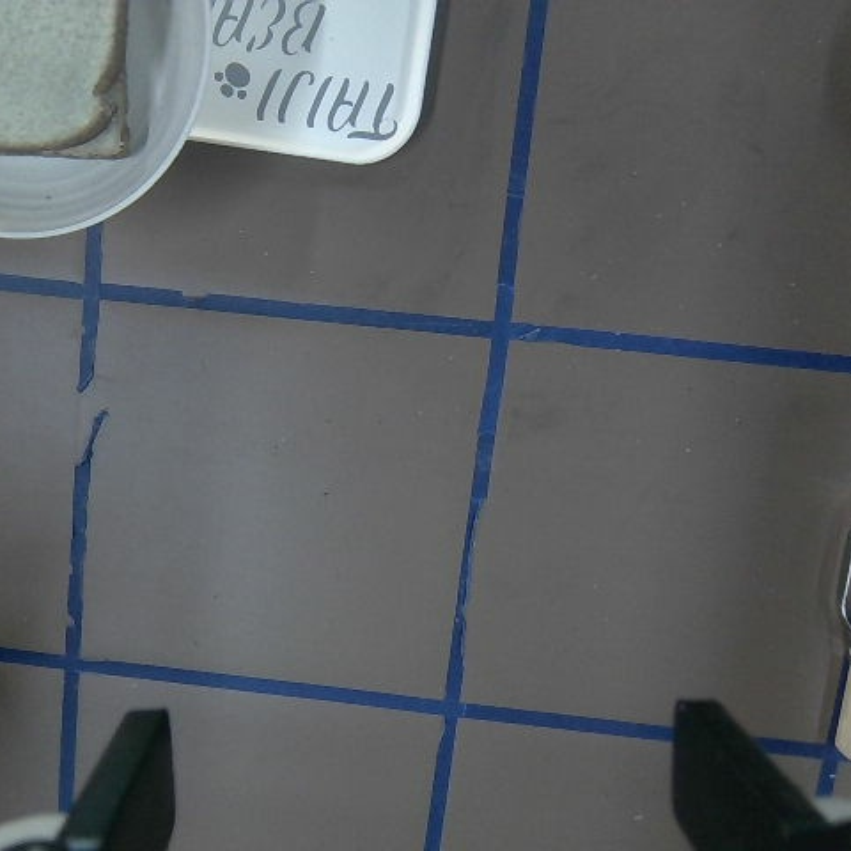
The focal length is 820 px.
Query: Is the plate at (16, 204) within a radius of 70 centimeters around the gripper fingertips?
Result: yes
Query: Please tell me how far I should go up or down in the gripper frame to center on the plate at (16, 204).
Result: up: 14.6 centimeters
